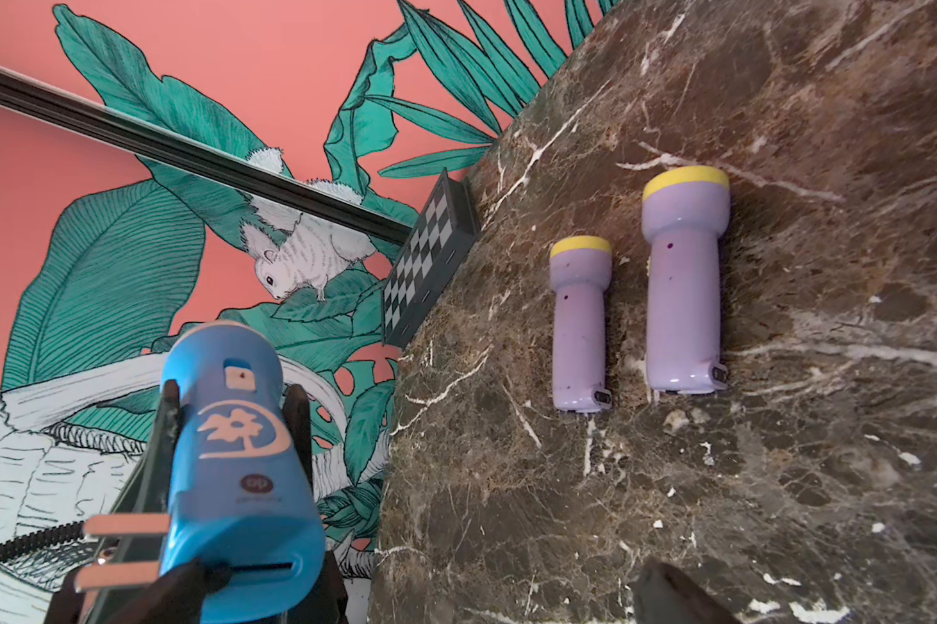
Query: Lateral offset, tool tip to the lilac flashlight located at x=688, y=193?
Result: right: 6.0 in
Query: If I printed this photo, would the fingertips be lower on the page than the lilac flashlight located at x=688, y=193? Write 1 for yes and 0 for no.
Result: 1
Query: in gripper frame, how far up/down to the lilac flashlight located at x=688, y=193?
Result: up: 1.8 in
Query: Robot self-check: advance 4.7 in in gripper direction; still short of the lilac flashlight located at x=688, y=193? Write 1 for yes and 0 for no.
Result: 1
